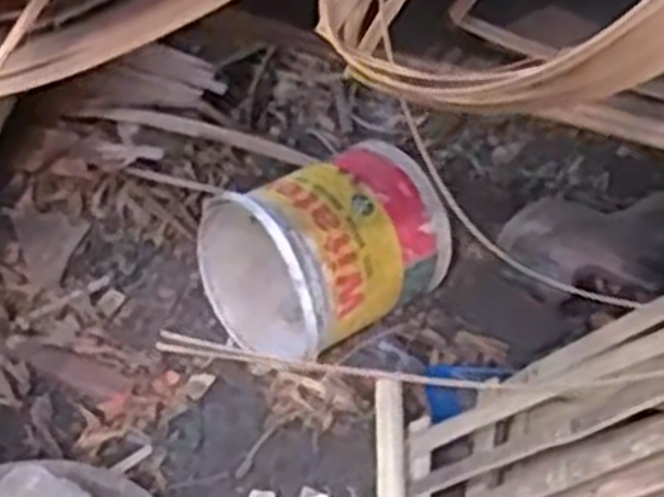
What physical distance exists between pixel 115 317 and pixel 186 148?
260mm

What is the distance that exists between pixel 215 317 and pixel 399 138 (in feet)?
1.300

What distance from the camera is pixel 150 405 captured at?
1.062m

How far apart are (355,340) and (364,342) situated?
0.034 feet

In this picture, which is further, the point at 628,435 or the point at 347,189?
the point at 347,189

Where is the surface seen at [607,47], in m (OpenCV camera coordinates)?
(0.056, -0.041, 0.235)

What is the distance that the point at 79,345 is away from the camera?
109.9 cm

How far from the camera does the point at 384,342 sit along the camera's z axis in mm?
1121

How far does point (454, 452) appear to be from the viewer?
102.7cm

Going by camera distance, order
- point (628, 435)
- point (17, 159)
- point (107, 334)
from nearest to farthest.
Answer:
point (628, 435)
point (107, 334)
point (17, 159)

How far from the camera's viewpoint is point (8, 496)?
84.9 cm

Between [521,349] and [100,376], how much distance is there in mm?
438

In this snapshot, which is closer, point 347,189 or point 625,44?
point 625,44

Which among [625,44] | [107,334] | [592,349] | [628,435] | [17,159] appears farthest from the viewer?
[17,159]

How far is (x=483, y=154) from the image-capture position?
1.405 metres

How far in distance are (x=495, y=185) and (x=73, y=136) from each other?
19.80 inches

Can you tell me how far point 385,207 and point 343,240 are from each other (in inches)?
2.86

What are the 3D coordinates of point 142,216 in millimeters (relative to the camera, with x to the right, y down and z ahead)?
(-208, -35, 1231)

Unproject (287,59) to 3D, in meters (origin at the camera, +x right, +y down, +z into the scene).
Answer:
(-0.059, -0.247, 1.494)

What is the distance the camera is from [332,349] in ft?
3.635

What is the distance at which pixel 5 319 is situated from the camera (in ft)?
3.624

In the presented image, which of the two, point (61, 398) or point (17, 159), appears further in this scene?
point (17, 159)

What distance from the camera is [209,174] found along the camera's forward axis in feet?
4.267
